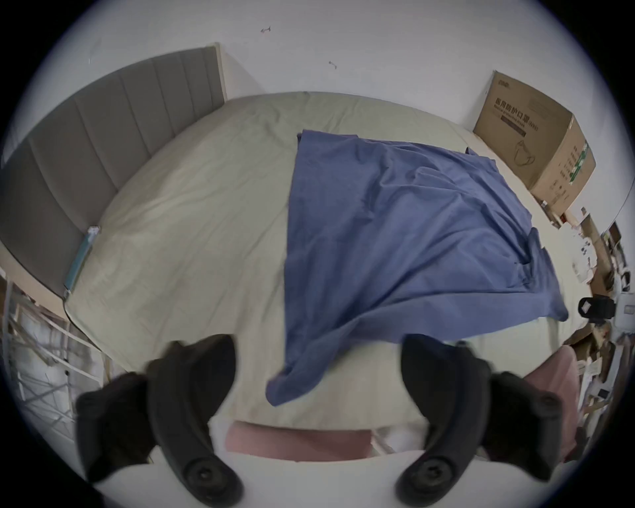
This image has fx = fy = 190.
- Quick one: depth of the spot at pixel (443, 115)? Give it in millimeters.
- 731 millimeters.
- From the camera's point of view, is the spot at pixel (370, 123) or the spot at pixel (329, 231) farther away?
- The spot at pixel (370, 123).
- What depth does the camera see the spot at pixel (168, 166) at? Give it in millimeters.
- 325 millimeters.
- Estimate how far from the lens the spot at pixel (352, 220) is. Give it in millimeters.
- 233 millimeters.
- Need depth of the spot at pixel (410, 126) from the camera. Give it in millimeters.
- 498 millimeters.
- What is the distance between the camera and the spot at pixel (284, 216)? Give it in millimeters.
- 236 millimeters.
